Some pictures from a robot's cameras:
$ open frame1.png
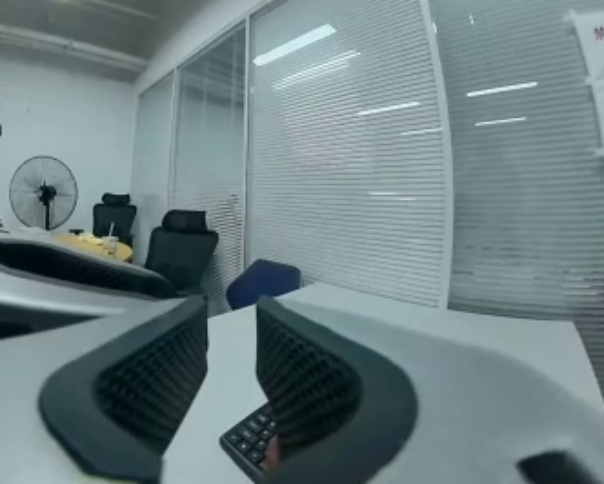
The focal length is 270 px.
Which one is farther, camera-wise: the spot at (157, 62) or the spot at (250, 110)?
The spot at (157, 62).
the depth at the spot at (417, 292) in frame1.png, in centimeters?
109.0 centimetres, roughly.
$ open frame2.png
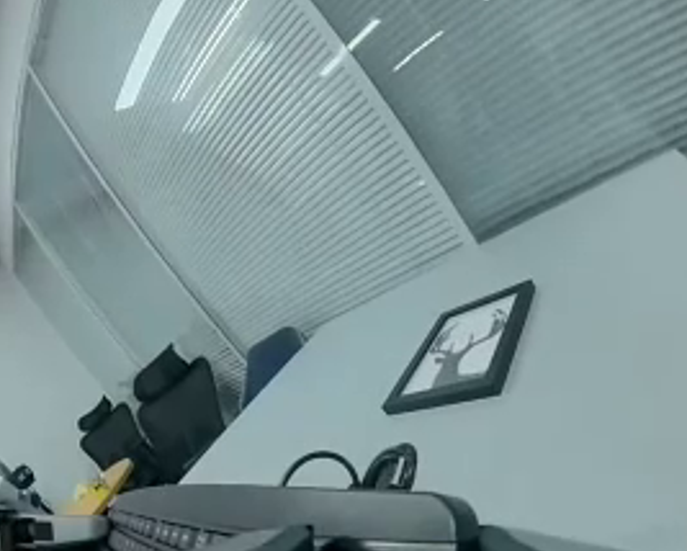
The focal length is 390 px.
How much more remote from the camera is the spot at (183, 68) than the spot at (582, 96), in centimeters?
42.2 centimetres behind.
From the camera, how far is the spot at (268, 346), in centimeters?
It's 123.8 centimetres away.
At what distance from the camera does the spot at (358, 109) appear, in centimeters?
About 83.9 centimetres.
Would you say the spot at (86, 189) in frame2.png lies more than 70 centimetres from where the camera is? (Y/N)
Y.
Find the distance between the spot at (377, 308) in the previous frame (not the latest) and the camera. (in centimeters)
Somewhere near 104.7 centimetres.
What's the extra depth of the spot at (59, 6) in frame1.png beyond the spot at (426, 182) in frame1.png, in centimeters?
Depth difference is 59.7 centimetres.
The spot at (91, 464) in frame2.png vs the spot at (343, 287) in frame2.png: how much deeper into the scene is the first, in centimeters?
Around 166.2 centimetres deeper.
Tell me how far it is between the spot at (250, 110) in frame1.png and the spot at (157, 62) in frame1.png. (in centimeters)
Just about 195.6 centimetres.
